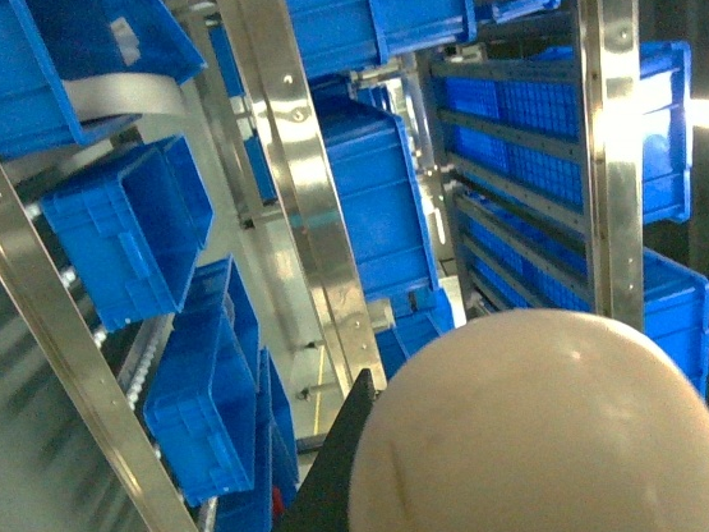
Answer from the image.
The estimated depth of the spot at pixel (x=349, y=398) from the camera is 9.8 centimetres.
The estimated depth of the spot at pixel (x=541, y=374) from the camera is 7.3 centimetres.
The estimated depth of the spot at pixel (x=659, y=269) from the camera is 110.0 centimetres.
